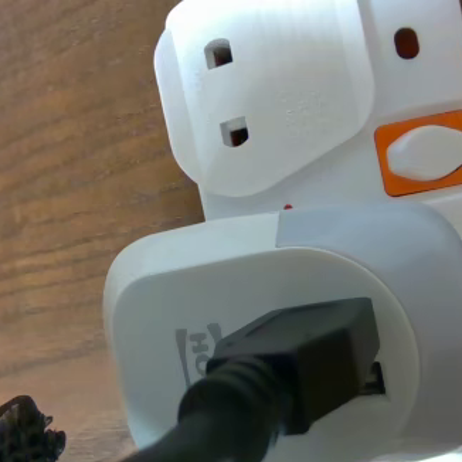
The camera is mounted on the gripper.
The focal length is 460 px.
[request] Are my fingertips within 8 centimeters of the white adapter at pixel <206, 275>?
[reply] yes
